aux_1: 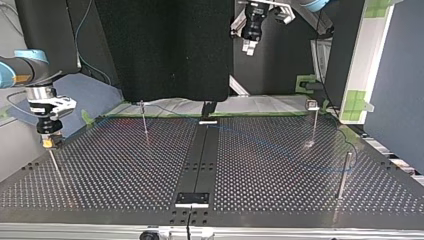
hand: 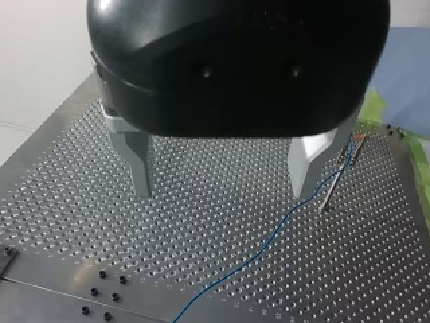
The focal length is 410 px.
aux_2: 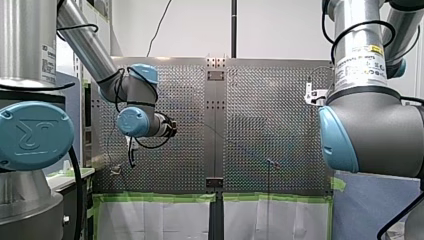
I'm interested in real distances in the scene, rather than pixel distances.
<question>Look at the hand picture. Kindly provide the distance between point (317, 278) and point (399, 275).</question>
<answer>About 147 mm</answer>
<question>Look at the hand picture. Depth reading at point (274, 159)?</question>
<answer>About 891 mm</answer>
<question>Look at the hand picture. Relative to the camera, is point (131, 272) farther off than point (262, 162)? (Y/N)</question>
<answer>N</answer>
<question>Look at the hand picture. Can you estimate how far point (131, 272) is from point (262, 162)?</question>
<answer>About 395 mm</answer>
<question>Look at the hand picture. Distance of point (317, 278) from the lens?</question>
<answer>About 648 mm</answer>
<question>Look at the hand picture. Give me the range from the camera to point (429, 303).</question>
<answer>About 651 mm</answer>
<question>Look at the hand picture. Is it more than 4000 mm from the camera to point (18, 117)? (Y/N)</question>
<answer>N</answer>
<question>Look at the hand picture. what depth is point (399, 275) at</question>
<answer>About 687 mm</answer>
